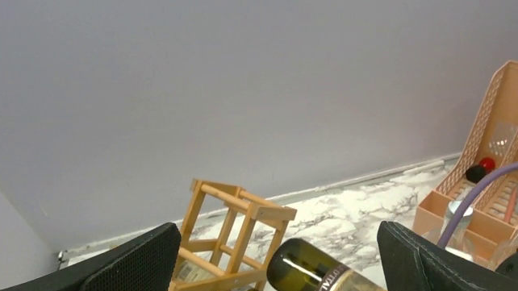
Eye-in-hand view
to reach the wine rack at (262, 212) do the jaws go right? No.
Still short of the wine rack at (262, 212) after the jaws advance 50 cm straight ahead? No.
